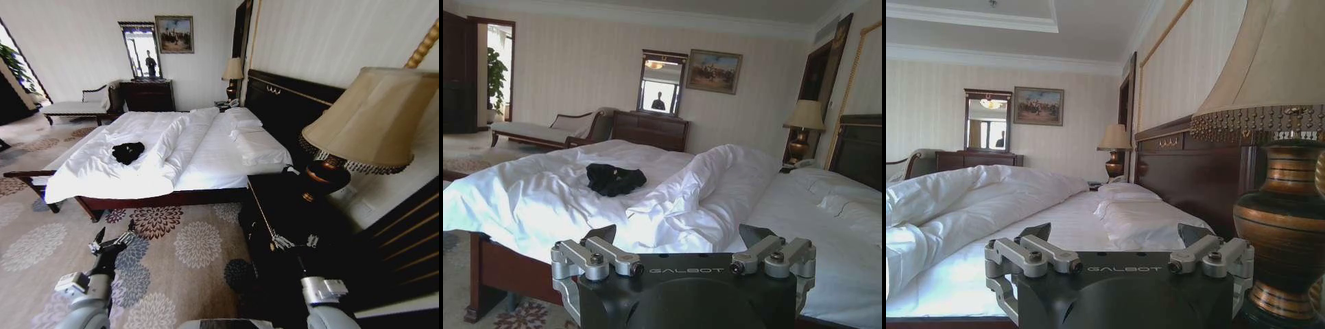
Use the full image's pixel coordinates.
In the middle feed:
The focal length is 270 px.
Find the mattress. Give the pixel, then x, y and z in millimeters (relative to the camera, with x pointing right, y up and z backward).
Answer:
[827,226], at (754, -269, -1229)

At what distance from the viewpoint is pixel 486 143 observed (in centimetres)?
434.9

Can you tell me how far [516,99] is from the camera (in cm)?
474.0

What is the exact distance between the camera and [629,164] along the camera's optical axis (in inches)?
64.98

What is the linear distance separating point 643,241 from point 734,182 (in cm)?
61.6

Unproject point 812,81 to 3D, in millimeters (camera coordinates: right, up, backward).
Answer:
(2119, 1228, -3780)

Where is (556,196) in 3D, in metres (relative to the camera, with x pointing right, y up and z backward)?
(-0.397, -0.103, -1.004)

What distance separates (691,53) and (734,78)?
2.500 feet

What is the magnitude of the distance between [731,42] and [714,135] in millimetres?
1426

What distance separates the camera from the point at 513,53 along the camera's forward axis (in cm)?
458.8

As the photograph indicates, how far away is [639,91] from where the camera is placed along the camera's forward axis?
4336 mm

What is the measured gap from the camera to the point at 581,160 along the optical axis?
165.0 cm

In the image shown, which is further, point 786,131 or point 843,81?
point 786,131

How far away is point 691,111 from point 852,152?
2483 mm

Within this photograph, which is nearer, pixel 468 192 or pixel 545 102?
pixel 468 192

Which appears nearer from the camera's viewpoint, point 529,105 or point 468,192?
point 468,192

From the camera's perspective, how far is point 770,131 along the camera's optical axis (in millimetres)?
4172

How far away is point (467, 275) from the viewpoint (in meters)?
1.433
